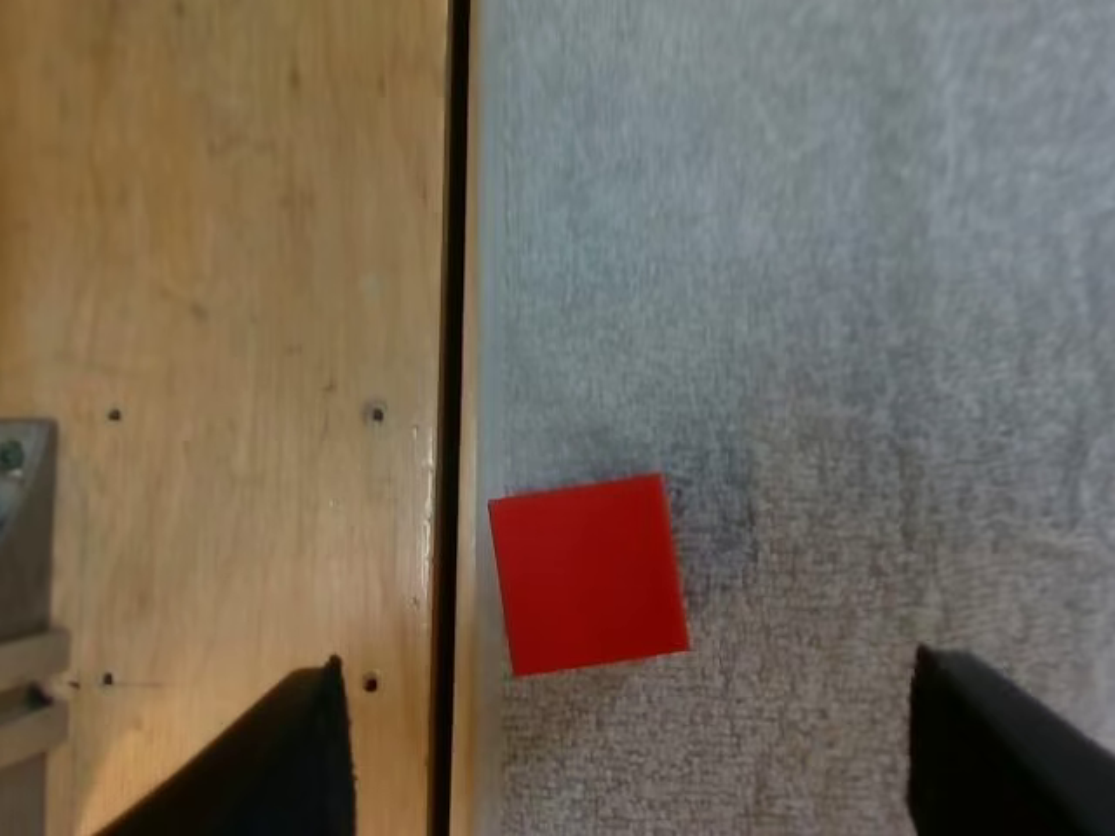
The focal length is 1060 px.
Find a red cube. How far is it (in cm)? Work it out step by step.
Pixel: (589, 575)
Endpoints: (575, 486), (602, 665)
Span in the image = √((602 − 575)² + (665 − 486)²) = 181 px
Real span ≈ 3.9 cm
Depth = focal length × real span / span in the image = 1060 × 3.9 / 181 = 22.8 cm
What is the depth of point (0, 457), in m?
0.276
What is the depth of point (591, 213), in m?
0.278
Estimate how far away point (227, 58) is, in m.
0.287
